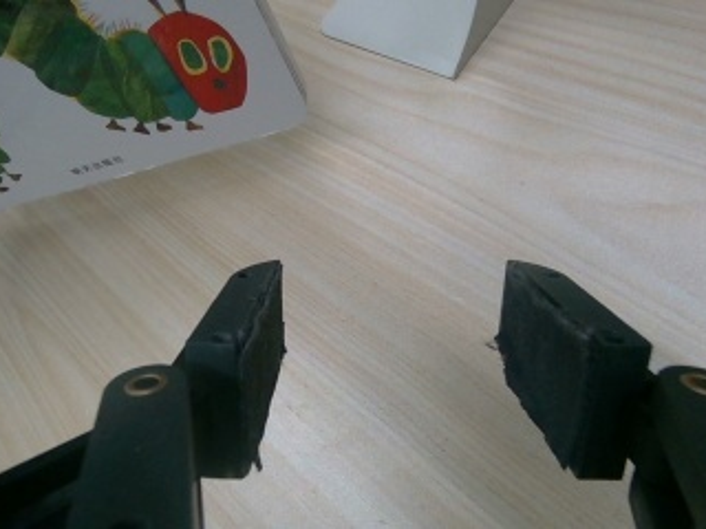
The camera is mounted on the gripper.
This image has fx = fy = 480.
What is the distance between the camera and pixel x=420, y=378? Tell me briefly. 16.9 cm.
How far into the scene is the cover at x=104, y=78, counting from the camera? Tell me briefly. 17.8 cm.
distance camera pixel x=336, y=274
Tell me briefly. Pixel x=336, y=274 sits about 19.3 cm away.
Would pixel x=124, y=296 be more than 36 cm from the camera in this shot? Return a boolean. false
